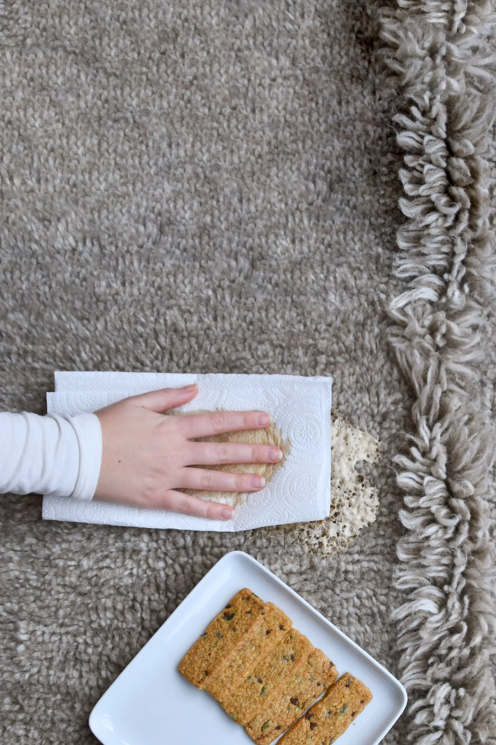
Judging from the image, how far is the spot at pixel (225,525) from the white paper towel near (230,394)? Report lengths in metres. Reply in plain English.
I'd say 0.126 m.
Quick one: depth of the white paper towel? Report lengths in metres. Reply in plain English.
It's roughly 0.882 m from the lens.
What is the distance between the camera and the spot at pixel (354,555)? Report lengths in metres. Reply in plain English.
0.876 m from the camera.
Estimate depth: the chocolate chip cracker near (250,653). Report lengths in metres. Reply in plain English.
Close to 0.838 m.
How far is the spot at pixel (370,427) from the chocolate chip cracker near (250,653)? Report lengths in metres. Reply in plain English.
Roughly 0.239 m in a straight line.
